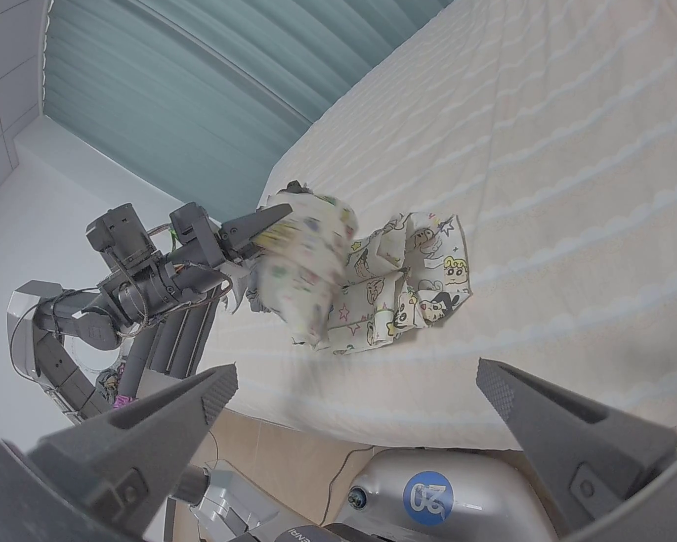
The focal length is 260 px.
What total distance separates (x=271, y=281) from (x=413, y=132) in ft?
1.52

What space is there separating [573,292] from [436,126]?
0.42 m

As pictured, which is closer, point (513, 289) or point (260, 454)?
point (513, 289)

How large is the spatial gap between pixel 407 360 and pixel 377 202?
324 millimetres

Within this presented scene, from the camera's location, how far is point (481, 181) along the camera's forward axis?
32.3 cm

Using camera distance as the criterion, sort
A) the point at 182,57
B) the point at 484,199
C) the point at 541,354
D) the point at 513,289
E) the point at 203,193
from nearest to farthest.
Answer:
the point at 541,354 < the point at 513,289 < the point at 484,199 < the point at 182,57 < the point at 203,193

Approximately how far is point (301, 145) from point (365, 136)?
73.2 centimetres

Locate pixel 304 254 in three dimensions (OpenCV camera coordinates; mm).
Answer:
(-38, -18, 287)

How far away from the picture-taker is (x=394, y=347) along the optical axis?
334 mm

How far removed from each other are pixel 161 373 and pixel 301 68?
2.70 metres

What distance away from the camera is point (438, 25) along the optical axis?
2.237 ft

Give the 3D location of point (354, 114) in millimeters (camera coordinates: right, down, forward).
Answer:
(60, -618, 901)

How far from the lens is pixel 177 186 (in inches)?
90.89

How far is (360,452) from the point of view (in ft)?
2.74

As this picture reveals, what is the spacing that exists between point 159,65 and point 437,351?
2.30m

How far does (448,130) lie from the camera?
41.8cm

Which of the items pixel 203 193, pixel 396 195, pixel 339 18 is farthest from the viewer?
pixel 203 193

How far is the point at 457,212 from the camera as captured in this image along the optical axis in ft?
1.11

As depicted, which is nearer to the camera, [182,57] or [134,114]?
[182,57]

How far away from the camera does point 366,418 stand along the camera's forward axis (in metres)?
0.34

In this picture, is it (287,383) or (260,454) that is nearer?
(287,383)

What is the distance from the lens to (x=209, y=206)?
2550mm

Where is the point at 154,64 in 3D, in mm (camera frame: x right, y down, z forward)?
(-1367, -1433, 1246)
